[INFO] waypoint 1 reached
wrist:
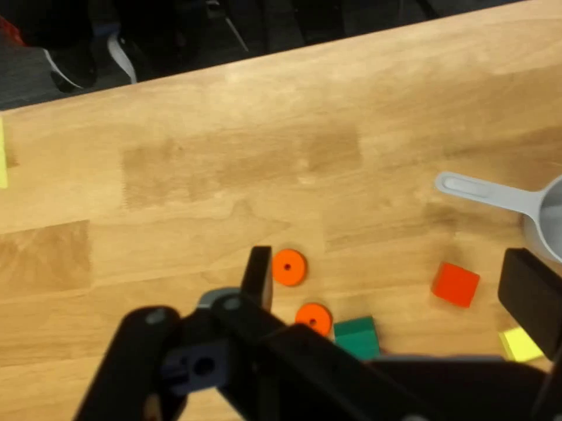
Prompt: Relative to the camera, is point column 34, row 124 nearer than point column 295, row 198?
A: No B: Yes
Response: A

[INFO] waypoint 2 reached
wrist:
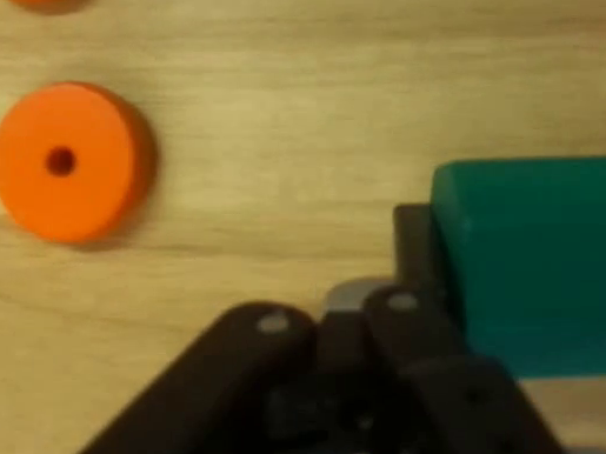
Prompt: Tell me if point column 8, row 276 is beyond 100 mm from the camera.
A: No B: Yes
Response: B

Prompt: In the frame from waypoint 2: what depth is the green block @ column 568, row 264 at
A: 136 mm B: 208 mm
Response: A

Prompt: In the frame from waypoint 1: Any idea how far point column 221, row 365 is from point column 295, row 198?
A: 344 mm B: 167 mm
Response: A

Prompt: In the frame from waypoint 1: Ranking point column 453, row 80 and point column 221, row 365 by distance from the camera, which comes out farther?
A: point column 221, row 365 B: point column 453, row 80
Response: B

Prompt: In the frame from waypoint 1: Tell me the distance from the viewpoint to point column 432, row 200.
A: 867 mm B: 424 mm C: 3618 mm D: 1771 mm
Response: B

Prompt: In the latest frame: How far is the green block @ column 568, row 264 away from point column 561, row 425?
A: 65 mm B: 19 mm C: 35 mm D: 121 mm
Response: A

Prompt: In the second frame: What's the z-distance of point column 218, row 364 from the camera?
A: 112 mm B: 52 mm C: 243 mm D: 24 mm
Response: A

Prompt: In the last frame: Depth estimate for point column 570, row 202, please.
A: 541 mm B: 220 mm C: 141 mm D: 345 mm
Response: C

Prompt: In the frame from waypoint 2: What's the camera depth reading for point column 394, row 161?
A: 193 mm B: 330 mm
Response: A

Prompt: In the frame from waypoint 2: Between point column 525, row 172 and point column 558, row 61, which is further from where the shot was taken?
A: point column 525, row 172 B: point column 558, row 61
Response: B

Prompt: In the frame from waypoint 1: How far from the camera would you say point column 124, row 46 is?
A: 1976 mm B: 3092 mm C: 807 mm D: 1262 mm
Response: D

